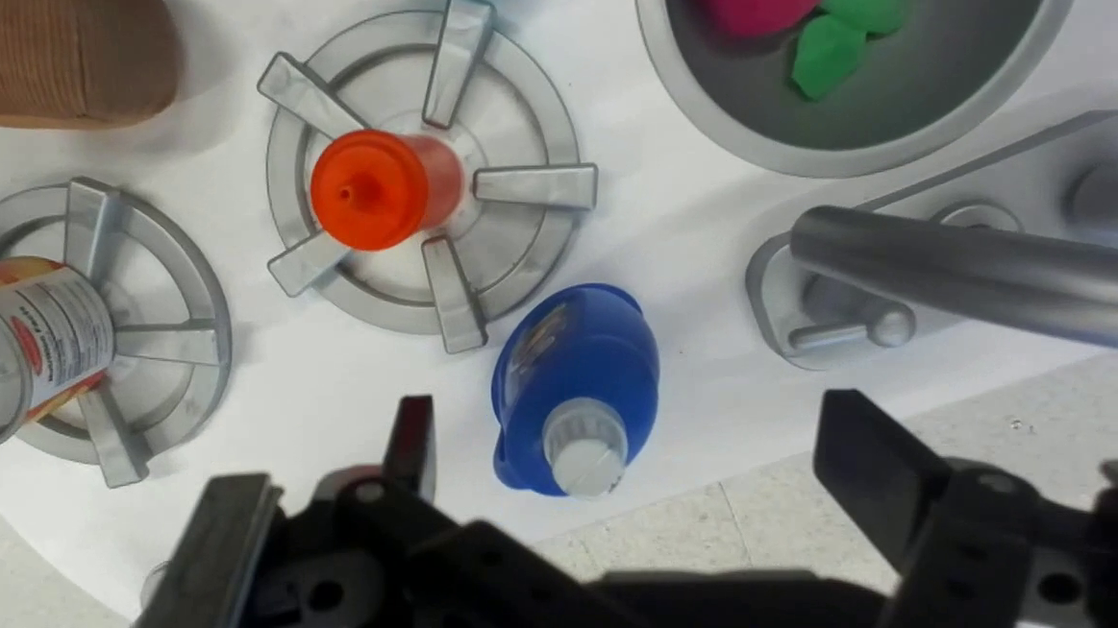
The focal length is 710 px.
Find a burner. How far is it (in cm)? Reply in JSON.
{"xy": [512, 185], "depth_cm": 27.8}
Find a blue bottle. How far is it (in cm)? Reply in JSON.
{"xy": [580, 374], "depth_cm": 21.8}
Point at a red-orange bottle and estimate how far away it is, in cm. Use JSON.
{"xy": [383, 192], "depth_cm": 20.3}
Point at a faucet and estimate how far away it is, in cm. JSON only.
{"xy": [955, 264], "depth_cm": 15.1}
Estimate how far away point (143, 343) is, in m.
0.299
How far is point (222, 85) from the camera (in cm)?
29.2
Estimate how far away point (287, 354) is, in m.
0.320
